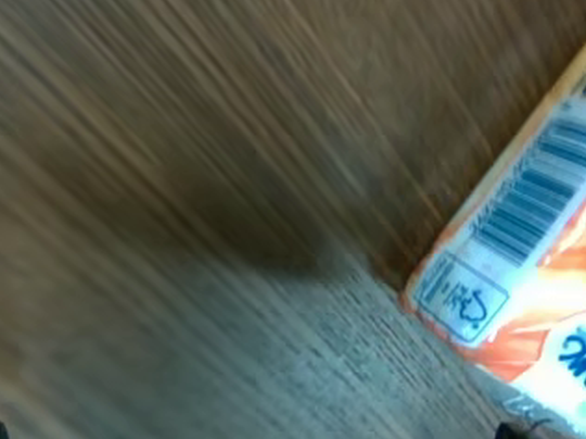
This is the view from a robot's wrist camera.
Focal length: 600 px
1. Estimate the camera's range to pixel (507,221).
Approximately 103 mm.
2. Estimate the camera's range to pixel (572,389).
Approximately 104 mm.
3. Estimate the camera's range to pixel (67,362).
Approximately 103 mm.
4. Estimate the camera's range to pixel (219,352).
Approximately 112 mm.
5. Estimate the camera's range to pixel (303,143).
Approximately 103 mm.
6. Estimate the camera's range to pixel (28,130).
Approximately 88 mm.
